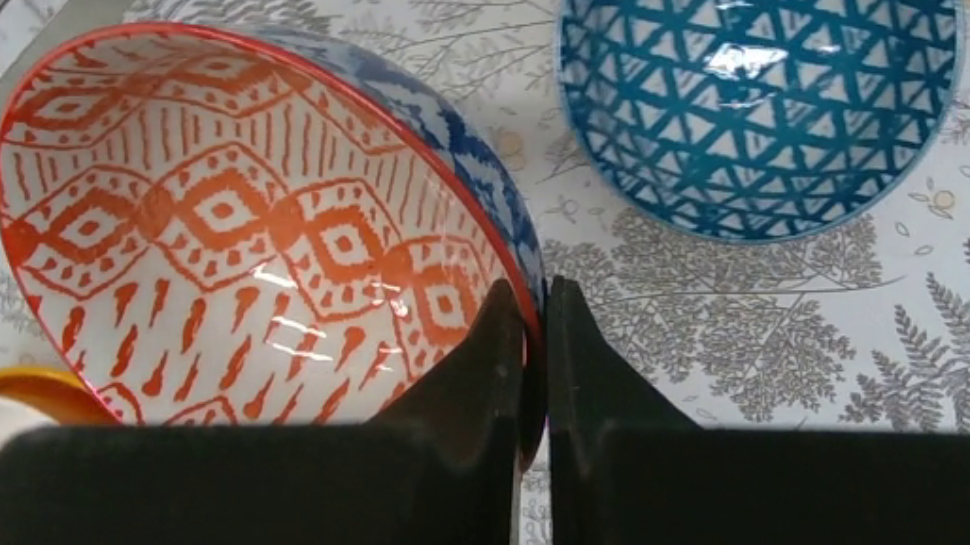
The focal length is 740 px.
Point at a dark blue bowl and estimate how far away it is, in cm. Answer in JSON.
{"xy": [761, 25], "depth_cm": 26.1}
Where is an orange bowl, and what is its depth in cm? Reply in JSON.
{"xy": [48, 389], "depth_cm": 29.7}
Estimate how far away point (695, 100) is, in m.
0.267
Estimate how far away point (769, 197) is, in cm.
24.3
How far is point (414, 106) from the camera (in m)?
0.122
